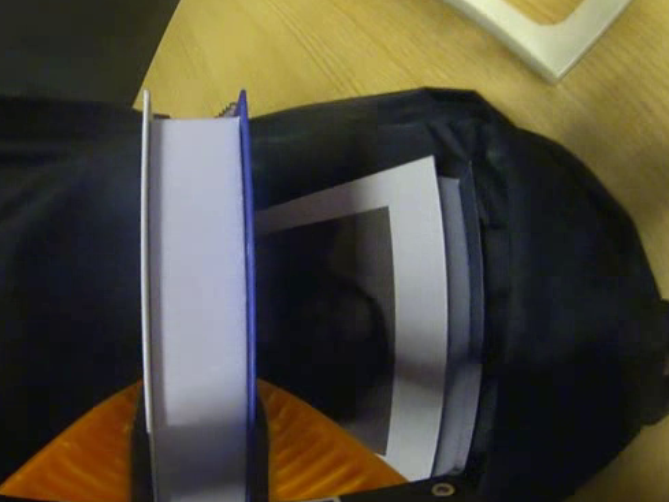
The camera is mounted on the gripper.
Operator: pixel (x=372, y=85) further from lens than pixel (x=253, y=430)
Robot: Yes
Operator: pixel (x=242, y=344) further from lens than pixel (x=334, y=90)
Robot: No
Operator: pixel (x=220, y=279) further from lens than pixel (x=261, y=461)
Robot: Yes
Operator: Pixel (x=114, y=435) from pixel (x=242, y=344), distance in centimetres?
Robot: Approx. 4.7 centimetres
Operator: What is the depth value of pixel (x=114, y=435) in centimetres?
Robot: Approx. 9.9 centimetres
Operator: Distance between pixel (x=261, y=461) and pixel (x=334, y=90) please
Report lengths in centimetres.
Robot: Approx. 26.2 centimetres
